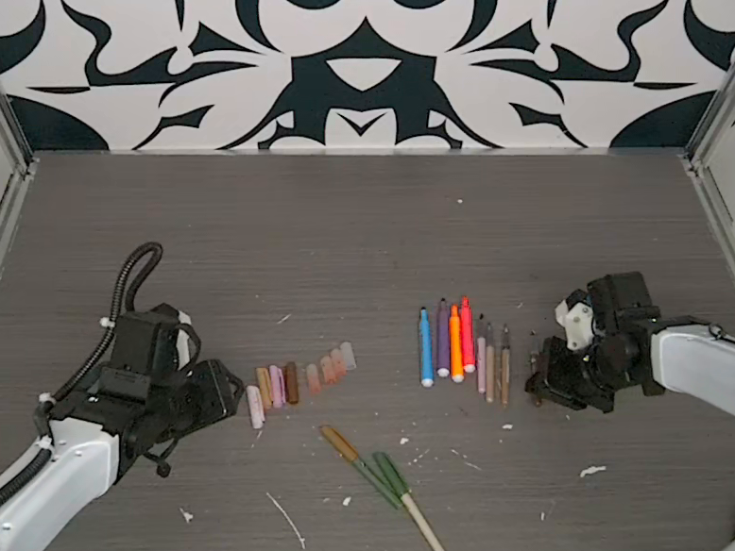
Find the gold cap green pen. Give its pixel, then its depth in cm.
(332, 437), 90.7 cm
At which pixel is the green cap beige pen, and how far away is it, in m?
(388, 470), 0.878 m
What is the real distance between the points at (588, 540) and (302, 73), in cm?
77.1
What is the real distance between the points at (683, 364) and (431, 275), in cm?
46.3
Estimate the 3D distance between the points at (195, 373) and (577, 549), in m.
0.483
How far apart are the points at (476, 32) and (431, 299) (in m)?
0.418
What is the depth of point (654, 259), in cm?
111.1
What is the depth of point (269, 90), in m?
1.175
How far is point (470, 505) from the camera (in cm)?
86.4
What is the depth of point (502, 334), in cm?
100.7
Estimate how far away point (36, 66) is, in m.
1.141
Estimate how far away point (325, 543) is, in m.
0.835
